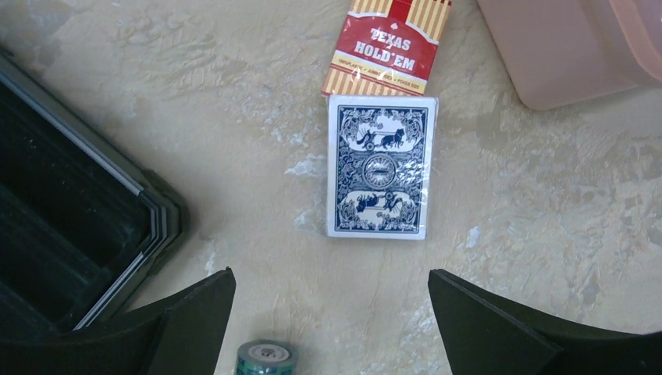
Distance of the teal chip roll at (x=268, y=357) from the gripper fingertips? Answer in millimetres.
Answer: 99 mm.
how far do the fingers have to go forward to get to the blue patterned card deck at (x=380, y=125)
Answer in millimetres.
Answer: 96 mm.
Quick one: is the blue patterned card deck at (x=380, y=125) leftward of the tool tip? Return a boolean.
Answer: False
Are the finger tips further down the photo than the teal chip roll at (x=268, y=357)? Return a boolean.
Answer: False.
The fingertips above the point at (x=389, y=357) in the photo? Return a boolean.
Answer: True.
